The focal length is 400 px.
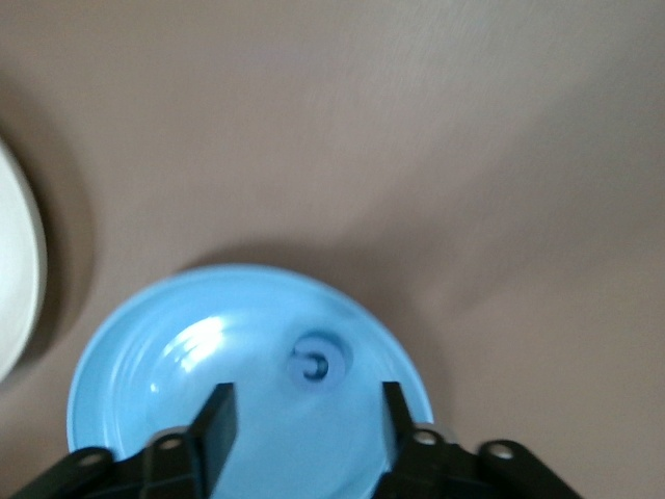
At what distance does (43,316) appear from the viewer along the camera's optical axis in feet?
0.777

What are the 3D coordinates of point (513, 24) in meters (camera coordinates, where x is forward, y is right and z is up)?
(0.194, 0.087, 0.111)

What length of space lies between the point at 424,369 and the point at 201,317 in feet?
0.423

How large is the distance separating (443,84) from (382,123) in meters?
0.035

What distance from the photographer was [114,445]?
0.232 meters

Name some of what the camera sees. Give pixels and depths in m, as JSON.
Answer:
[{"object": "blue letter", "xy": [312, 365], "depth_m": 0.218}]

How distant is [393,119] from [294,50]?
0.061m

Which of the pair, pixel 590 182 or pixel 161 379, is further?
pixel 161 379

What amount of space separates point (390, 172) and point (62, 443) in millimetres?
262

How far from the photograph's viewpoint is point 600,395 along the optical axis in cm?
22.5

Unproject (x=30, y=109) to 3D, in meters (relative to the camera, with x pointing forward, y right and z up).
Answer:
(0.216, -0.165, 0.077)

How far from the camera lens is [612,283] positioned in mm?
214

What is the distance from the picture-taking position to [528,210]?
0.688ft

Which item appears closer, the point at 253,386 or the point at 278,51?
the point at 278,51

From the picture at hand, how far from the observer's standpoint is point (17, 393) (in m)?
0.248

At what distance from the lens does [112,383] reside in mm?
226

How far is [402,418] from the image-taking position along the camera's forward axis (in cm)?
12.5
